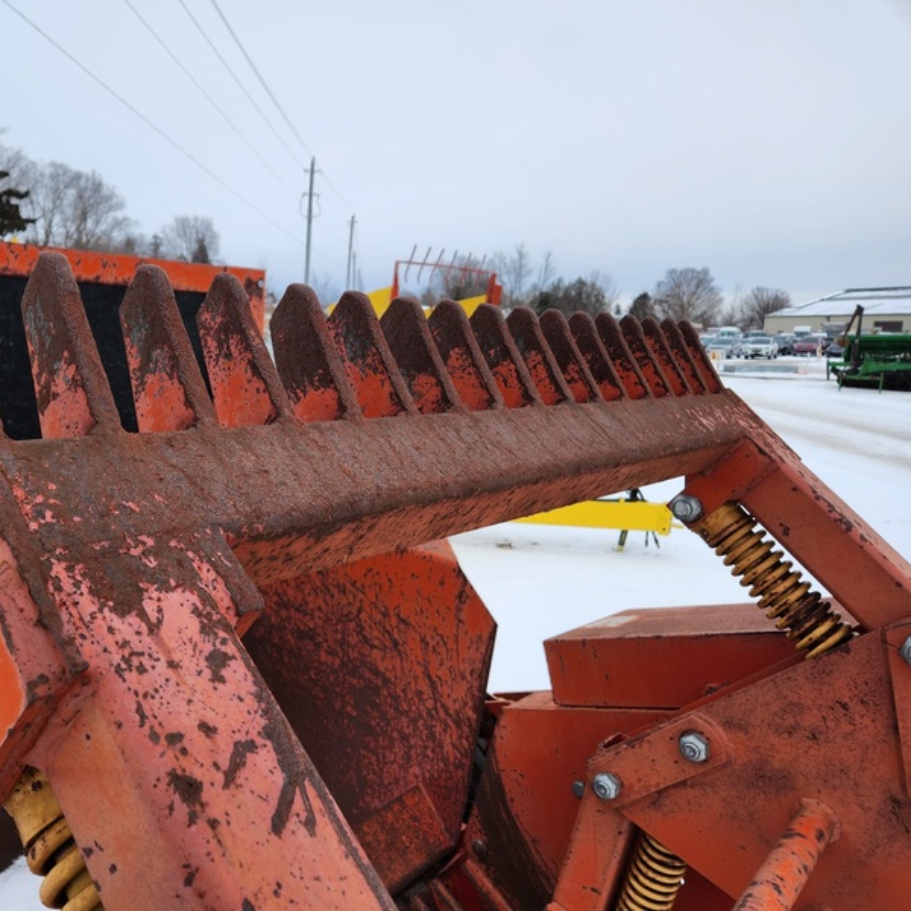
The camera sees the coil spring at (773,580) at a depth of 47.1 inches.
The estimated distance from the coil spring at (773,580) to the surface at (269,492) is 32.1 inches.
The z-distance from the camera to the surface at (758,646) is 48.0 inches.
